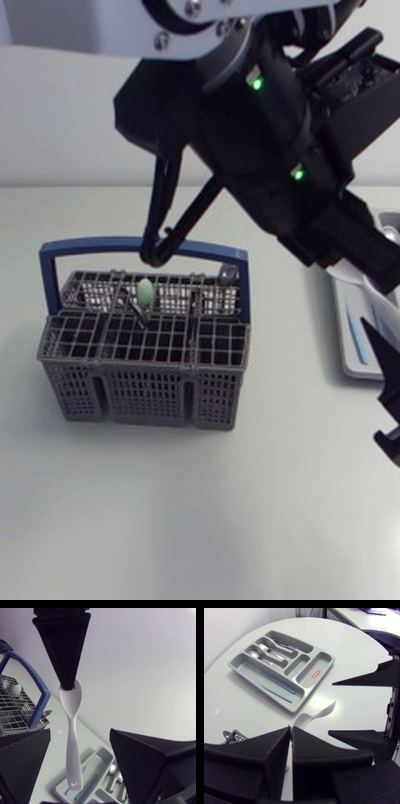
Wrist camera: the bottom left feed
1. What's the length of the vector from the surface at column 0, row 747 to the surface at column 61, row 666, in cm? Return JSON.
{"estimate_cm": 8.8}
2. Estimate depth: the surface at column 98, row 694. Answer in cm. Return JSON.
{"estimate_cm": 75.7}
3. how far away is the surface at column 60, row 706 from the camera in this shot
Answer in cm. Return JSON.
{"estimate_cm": 75.9}
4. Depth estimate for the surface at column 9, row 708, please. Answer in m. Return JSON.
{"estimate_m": 0.224}
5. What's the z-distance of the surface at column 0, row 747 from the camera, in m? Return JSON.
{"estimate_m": 0.042}
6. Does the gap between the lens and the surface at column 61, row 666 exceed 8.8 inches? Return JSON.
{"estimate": false}
